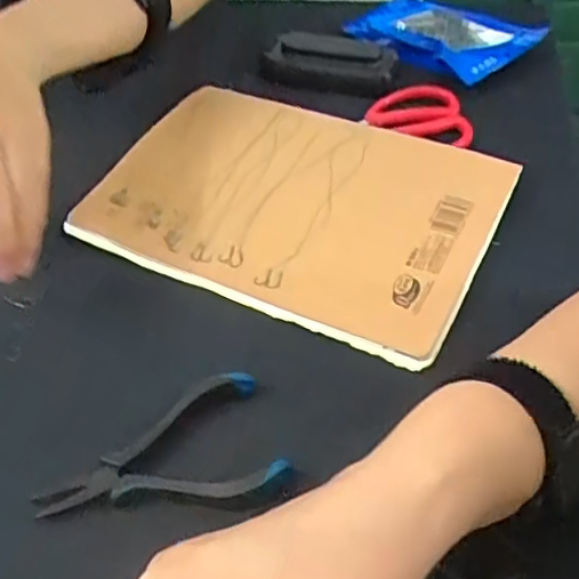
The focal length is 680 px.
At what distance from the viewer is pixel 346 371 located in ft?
1.225

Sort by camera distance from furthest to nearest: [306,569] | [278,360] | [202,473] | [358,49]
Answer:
[358,49] > [278,360] > [202,473] > [306,569]

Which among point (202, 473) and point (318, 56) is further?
point (318, 56)

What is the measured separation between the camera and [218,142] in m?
0.499

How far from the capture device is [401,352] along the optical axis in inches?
14.82

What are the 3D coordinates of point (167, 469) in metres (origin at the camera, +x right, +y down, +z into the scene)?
(-0.060, 0.088, 0.329)

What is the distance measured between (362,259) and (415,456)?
0.701 ft

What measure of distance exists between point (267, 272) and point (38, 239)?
134 millimetres

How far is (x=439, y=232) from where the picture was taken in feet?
1.424

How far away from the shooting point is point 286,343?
39.1 centimetres

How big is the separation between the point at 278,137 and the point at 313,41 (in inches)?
5.39

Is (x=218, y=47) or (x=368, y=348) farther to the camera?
(x=218, y=47)

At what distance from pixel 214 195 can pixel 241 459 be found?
0.200 meters

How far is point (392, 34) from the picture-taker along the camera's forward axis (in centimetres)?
61.0

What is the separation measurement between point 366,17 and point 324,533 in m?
0.552

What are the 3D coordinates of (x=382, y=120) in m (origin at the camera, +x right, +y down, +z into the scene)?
(0.072, -0.131, 0.527)

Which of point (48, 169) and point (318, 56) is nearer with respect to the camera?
point (48, 169)

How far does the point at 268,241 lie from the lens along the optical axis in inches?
17.23

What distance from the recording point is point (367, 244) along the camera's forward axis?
43.0 centimetres

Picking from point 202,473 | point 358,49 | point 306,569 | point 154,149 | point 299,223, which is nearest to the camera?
point 306,569

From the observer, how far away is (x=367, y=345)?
1.259 feet

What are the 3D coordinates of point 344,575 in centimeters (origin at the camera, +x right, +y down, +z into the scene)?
(1.5, 8.0, 18.7)

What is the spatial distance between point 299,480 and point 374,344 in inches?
3.61
